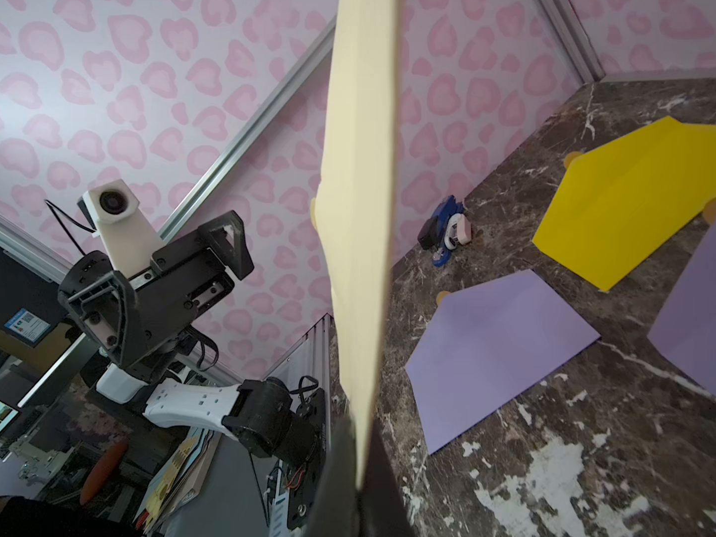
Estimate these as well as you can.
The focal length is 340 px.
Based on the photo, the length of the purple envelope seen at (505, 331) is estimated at 8.6in.
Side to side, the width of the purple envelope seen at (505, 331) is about 5.7in.
